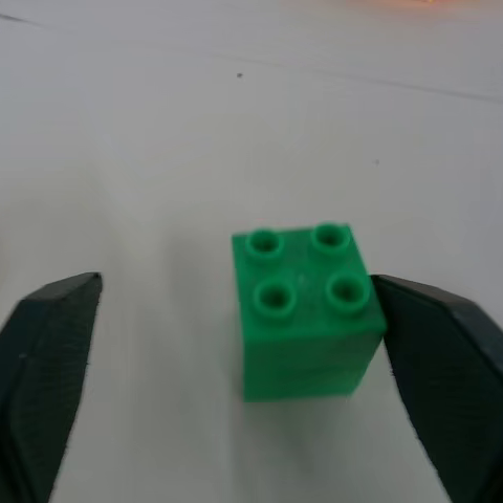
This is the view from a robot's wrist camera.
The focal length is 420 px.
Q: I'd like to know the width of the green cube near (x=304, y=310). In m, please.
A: 0.031
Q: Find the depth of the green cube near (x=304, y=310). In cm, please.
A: 9.3
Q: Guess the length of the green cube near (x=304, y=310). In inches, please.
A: 1.9
